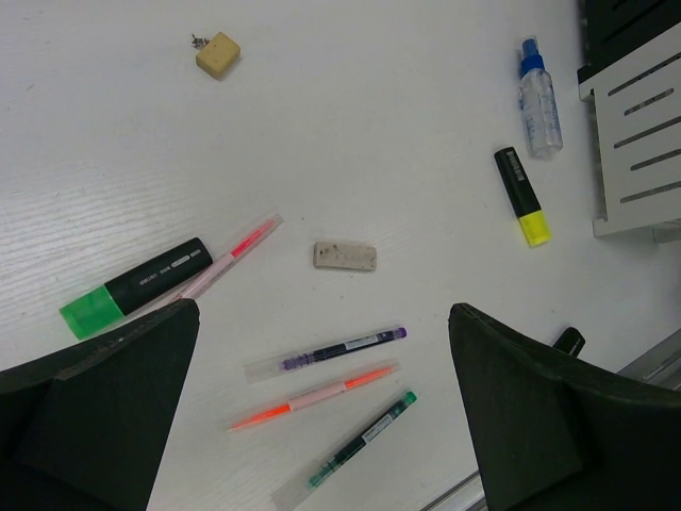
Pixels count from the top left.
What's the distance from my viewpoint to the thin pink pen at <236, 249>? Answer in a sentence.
The z-distance from the camera to the thin pink pen at <236, 249> is 32.6 centimeters.
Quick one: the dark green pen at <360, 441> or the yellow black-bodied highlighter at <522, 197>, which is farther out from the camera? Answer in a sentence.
Between the yellow black-bodied highlighter at <522, 197> and the dark green pen at <360, 441>, the more distant from the lens is the yellow black-bodied highlighter.
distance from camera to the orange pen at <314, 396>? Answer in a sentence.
The photo places the orange pen at <314, 396> at a depth of 33.0 centimeters.
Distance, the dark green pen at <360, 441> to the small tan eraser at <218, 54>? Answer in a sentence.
distance from the dark green pen at <360, 441> to the small tan eraser at <218, 54> is roughly 33.6 centimeters
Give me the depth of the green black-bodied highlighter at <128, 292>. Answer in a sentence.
From the lens, the green black-bodied highlighter at <128, 292> is about 28.9 centimeters away.
